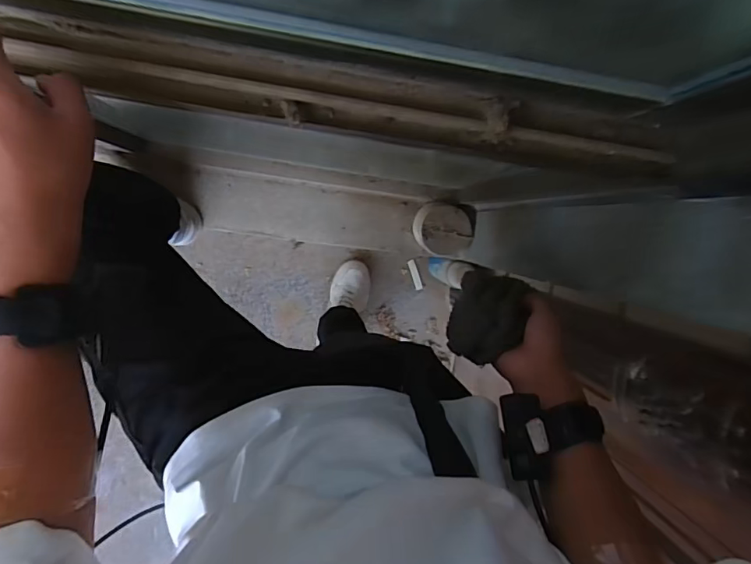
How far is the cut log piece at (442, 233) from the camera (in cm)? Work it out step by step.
Edge pixels: (411, 229), (474, 229)
Physical size ~ 12.8 cm
Size in the image = 474 - 411 = 63 px
Focal length ~ 490 px
Distance from the camera = focal length * physical size / size in the image = 490 * 12.8 / 63 = 99.6 cm
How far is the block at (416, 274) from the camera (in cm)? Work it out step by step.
Edge pixels: (410, 259), (420, 290)
Physical size ~ 9.2 cm
Size in the image = sqrt((420 - 410)**2 + (290 - 259)**2) = 33 px
Distance from the camera = focal length * physical size / size in the image = 490 * 9.2 / 33 = 136.6 cm
